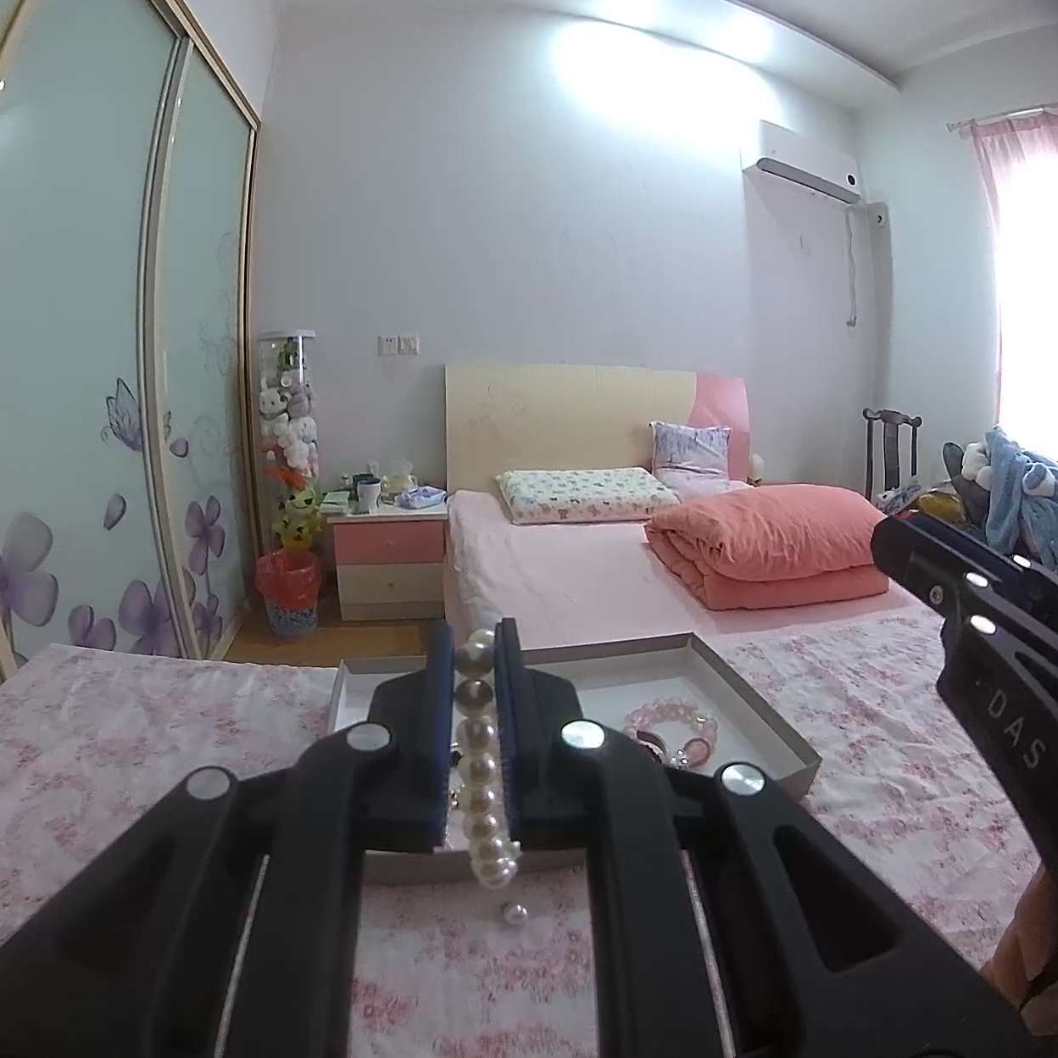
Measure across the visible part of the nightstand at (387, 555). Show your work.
True span ≈ 46.5 cm
Opposite edges: (386, 505), (390, 619)
Apparent span = √((390 - 386)² + (619 - 505)²) = 114 px
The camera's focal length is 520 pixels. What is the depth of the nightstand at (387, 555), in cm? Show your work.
Distance = focal length · true span / apparent span = 520 · 46.5 / 114 = 212.1 cm
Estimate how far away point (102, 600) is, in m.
1.04
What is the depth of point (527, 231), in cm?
209.1
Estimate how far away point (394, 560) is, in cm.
200.6
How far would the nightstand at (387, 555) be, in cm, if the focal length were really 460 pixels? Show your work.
Distance = focal length · true span / apparent span = 460 · 46.5 / 114 = 187.6 cm
